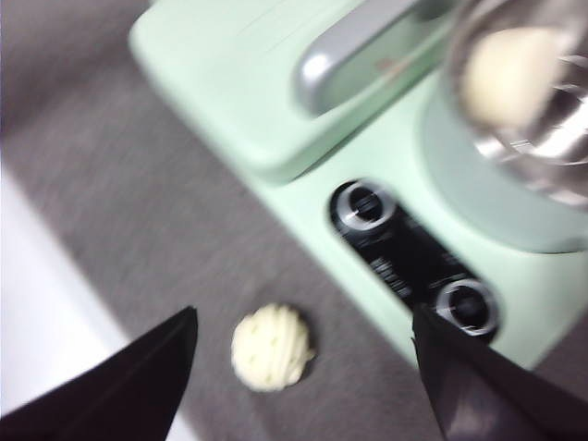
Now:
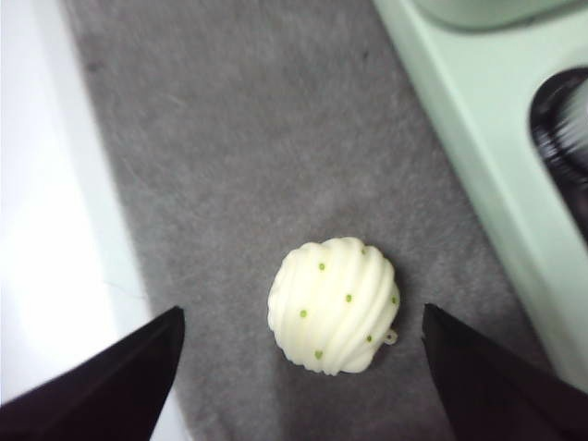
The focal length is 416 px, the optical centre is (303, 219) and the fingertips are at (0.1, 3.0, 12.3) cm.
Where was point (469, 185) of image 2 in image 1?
[314, 261]
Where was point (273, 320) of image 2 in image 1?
[237, 370]
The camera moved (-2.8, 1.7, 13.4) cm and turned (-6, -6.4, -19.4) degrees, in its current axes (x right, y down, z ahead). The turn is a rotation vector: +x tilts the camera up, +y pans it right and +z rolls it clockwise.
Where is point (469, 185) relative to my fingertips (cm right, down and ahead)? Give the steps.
In image 1: (314, 261)
Lens distortion: small
Without the rotation = (314, 261) rotated by (6, 6.4, 19.4) degrees = (352, 227)
Parallax in x = 352 − 469 = -117 px
Pixels from centre = 352 − 303 = 49 px
Depth = (focal length × move right − pixels from centre × move ahead) / parallax = (416 × (-2.8) − 49 × 13.4) / (-117) = (-1164.8 − 656.6) / (-117) = -1821.4 / (-117) = 15.6 cm
Right of the camera = (x − centre x) × depth / focal length = (469 − 303) × 15.6 / 416 = 6.2 cm
Down from the camera = (y − centre y) × depth / focal length = (185 − 219) × 15.6 / 416 = -1.3 cm
From the fingertips = (right, down, depth) − fingertips = (6.2, -1.3, 15.6) − (0.1, 3.0, 12.3) = (6.1, -4.3, 3.3) cm
Would closing now pinch that exact spot? no
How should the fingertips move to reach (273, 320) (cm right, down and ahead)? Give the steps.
In image 1: (237, 370)
Lens distortion: small
Without the rotation = (237, 370) rotated by (6, 6.4, 19.4) degrees = (247, 300)
Parallax in x = 247 − 273 = -26 px
Pixels from centre = 247 − 303 = -56 px
Depth = (focal length × move right − pixels from centre × move ahead) / parallax = (416 × (-2.8) − (-56) × 13.4) / (-26) = (-1164.8 − (-750.4)) / (-26) = -414.4 / (-26) = 15.9 cm
Right of the camera = (x − centre x) × depth / focal length = (273 − 303) × 15.9 / 416 = -1.1 cm
Down from the camera = (y − centre y) × depth / focal length = (320 − 219) × 15.9 / 416 = 3.9 cm
From the fingertips = (right, down, depth) − fingertips = (-1.1, 3.9, 15.9) − (0.1, 3.0, 12.3) = (-1.2, 0.9, 3.6) cm
Would closing now pinch that exact spot? no
